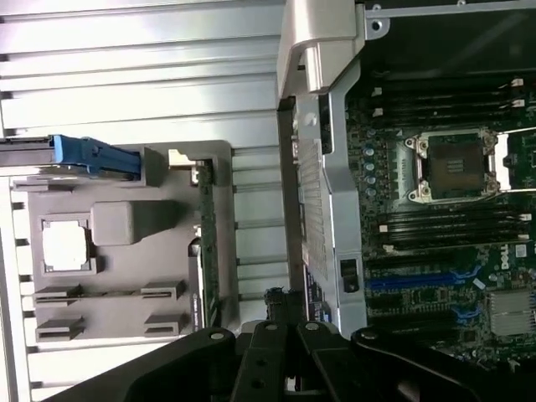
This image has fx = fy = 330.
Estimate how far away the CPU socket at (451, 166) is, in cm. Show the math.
Actual size ≈ 8.1 cm
Endpoints: (416, 169), (492, 163)
Size in pixels = √((492 − 416)² + (169 − 163)²) = 76 px
Distance from the camera = focal length × actual size / size in pixels = 330 × 8.1 / 76 = 35.2 cm
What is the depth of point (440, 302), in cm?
34.8
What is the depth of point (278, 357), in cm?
8.7
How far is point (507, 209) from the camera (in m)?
0.344
